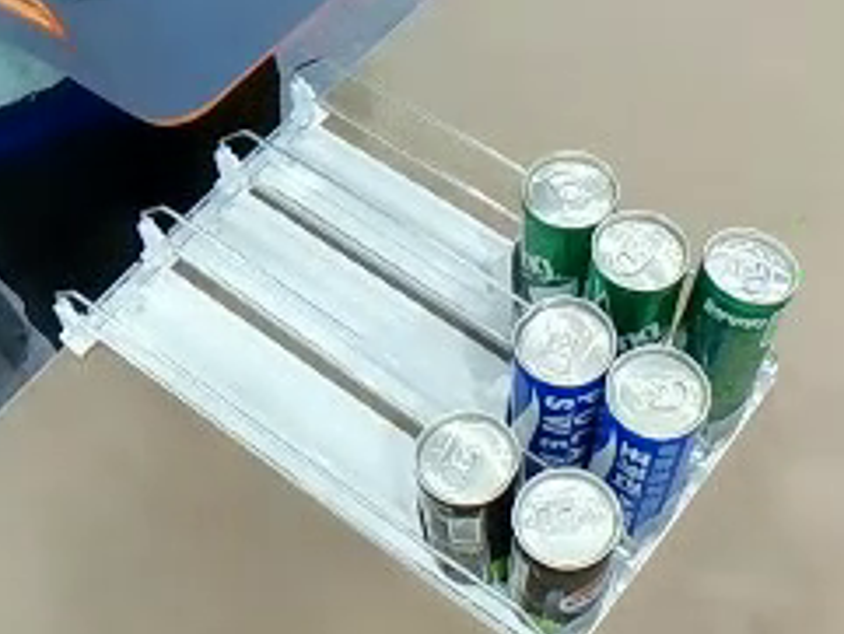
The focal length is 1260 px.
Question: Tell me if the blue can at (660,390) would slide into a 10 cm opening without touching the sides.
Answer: yes

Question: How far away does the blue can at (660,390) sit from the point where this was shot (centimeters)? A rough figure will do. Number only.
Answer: 60

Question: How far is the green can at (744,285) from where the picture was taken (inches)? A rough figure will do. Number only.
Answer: 25

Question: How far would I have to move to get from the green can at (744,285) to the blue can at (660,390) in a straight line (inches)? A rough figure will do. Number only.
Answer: 3

